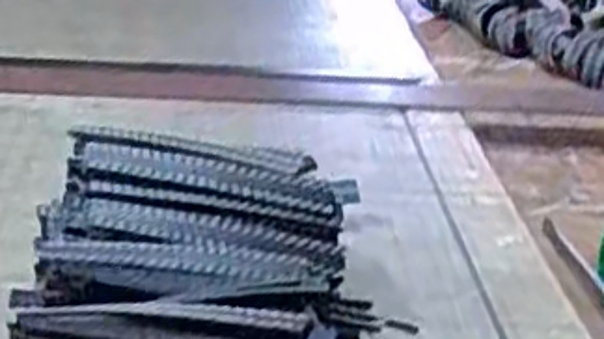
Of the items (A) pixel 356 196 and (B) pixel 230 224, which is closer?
(B) pixel 230 224

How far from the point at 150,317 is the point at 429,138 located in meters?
0.316

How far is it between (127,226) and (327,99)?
12.00 inches

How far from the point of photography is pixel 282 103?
2.254 ft

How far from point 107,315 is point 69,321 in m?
0.012

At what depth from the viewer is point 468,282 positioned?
49.4 centimetres

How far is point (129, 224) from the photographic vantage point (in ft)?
1.349

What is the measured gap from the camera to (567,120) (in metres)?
0.736

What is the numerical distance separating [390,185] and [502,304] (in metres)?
0.115

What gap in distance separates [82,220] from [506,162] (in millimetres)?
338

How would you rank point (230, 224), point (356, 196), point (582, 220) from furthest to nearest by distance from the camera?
point (582, 220), point (356, 196), point (230, 224)

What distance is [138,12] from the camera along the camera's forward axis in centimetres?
96.7

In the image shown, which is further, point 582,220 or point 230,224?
point 582,220

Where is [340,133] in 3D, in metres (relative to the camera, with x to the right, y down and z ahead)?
(0.021, -0.020, 0.650)

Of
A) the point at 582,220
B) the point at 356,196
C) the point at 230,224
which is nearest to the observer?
the point at 230,224

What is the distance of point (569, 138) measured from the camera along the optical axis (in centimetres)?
72.6

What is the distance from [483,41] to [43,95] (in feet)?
1.170

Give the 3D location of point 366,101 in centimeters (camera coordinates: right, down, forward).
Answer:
(3.7, -4.0, 69.7)

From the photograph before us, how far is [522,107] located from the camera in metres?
0.735

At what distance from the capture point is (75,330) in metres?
0.352

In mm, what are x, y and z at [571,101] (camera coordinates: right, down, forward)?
(165, -43, 749)

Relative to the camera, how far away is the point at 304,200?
0.425 m
